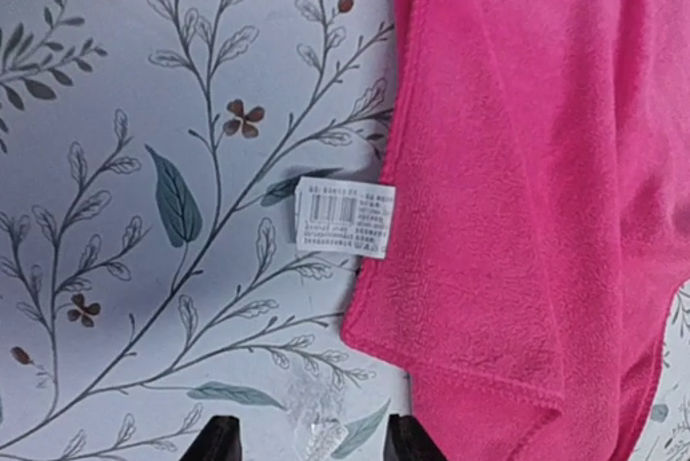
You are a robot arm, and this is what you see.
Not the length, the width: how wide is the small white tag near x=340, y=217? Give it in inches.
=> 1.3 inches
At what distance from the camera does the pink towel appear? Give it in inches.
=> 6.8 inches
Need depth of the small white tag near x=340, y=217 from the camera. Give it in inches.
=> 6.2 inches
